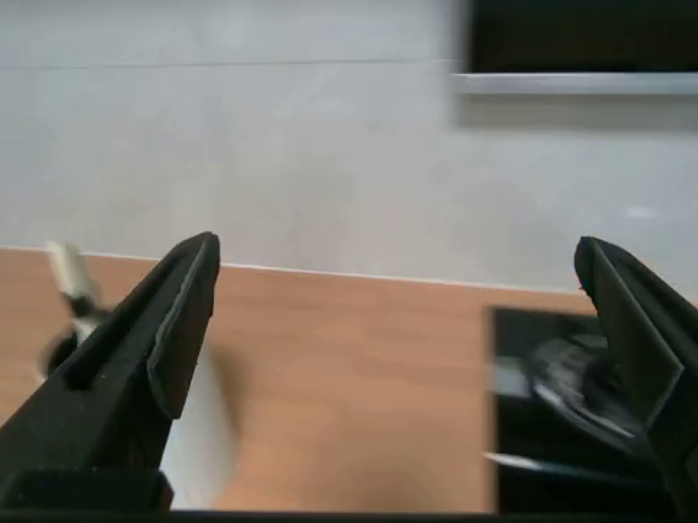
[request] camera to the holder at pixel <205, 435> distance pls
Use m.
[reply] Roughly 0.507 m.
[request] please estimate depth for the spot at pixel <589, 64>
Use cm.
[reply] Roughly 61.4 cm.
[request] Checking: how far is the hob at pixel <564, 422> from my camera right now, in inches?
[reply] Roughly 22.9 in.
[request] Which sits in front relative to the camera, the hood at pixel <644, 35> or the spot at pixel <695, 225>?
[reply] The hood at pixel <644, 35>.
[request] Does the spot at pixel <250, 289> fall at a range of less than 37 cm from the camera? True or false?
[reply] False.
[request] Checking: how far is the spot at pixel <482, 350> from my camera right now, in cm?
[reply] Roughly 71.3 cm.
